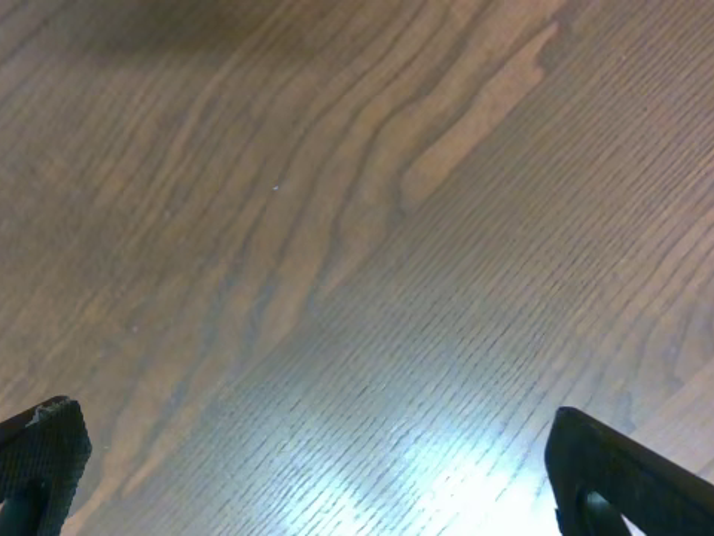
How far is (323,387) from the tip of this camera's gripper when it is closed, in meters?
0.179

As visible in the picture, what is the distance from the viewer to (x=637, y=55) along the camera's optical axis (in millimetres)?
271

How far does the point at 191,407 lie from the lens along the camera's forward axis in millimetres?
263

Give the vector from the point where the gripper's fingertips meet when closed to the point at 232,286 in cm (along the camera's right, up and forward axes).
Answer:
(-5.8, 2.4, 16.4)

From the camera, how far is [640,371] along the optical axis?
0.950ft

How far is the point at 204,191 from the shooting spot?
252 mm

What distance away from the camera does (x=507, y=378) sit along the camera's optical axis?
281 mm

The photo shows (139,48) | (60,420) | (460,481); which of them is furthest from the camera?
(460,481)

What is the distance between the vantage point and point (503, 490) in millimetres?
288

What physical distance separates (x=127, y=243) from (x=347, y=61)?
15.3 centimetres

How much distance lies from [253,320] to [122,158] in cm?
11.2

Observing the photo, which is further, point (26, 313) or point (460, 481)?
point (460, 481)

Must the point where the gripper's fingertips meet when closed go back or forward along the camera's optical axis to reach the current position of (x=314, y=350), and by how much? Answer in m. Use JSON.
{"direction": "forward", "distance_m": 0.173}

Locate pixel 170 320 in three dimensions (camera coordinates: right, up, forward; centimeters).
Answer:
(-10.3, -2.9, 25.7)

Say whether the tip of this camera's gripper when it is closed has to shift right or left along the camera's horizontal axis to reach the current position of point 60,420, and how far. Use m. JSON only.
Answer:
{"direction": "left", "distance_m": 0.047}

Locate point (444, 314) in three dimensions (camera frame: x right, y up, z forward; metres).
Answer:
(0.047, -0.026, 0.273)

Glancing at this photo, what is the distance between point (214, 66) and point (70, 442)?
8.34 inches

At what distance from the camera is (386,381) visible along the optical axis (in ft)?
0.897

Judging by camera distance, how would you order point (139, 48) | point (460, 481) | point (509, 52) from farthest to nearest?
point (460, 481) > point (509, 52) > point (139, 48)

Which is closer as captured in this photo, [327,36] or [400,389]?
[327,36]

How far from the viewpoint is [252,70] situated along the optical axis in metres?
0.249

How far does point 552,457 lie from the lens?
94mm

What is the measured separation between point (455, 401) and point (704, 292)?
0.152 metres

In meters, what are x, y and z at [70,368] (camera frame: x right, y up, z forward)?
(-0.159, -0.056, 0.253)

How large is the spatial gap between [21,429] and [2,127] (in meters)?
0.230

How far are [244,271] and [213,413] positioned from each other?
0.082 metres
